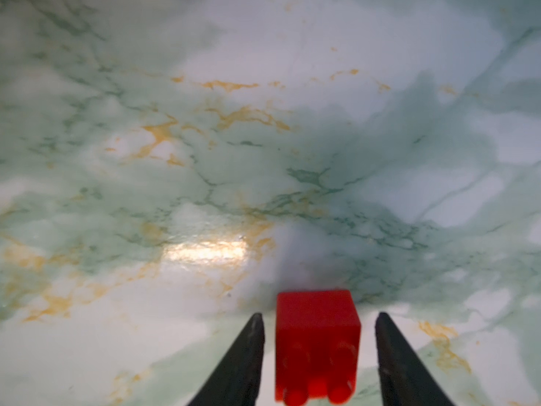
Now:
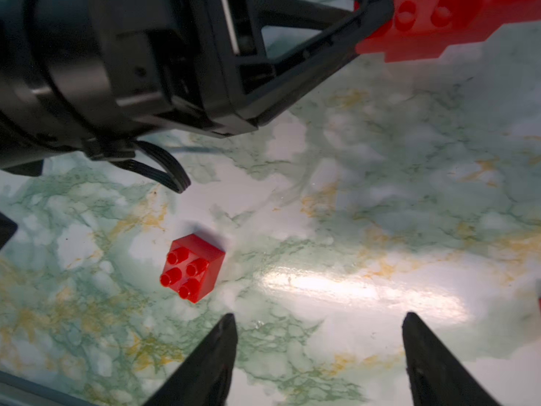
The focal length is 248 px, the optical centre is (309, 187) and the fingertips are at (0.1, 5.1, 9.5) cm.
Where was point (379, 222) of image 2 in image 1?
[22, 238]
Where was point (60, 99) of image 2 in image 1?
out of view
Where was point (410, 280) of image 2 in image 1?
[98, 311]
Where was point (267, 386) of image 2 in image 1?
out of view
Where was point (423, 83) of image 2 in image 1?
out of view
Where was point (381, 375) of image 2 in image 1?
out of view
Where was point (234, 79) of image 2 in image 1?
out of view
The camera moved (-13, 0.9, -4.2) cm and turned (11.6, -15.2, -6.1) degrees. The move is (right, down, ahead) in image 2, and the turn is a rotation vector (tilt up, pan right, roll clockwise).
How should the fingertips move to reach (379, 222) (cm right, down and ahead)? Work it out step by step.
Same point in image 1: (22, 238)
Lens distortion: small
Without the rotation = (22, 238) rotated by (-11.6, 15.2, 6.1) degrees = (128, 253)
Disparity in x = 128 - 379 = -251 px
Pixels from centre = 128 - 309 = -181 px
Depth = (focal length · move right - pixels from centre · move ahead) / disparity = (248 · (-13) - (-181) · (-4.2)) / (-251) = (-3224 - 760.2) / (-251) = -3984.2 / (-251) = 15.9 cm
Right of the camera = (x - centre x) · depth / focal length = (379 - 309) · 15.9 / 248 = 4.5 cm
Down from the camera = (y - centre y) · depth / focal length = (222 - 187) · 15.9 / 248 = 2.2 cm
Offset = (right, down, depth) - fingertips = (4.5, 2.2, 15.9) - (0.1, 5.1, 9.5) = (4.4, -2.9, 6.4) cm
If I closed now, would that point be between the fingertips? no
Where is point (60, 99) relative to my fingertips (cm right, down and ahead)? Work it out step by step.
Same point in image 1: out of view, so can't triangulate
Estimated depth ≈ 8.9 cm
Right of the camera ≈ -9.1 cm
Down from the camera ≈ -3.0 cm
Offset = (right, down, depth) - fingertips = (-9.1, -3.0, 8.9) - (0.1, 5.1, 9.5) = (-9.2, -8.1, -0.6) cm
If I closed now, would that point be between the fingertips? no
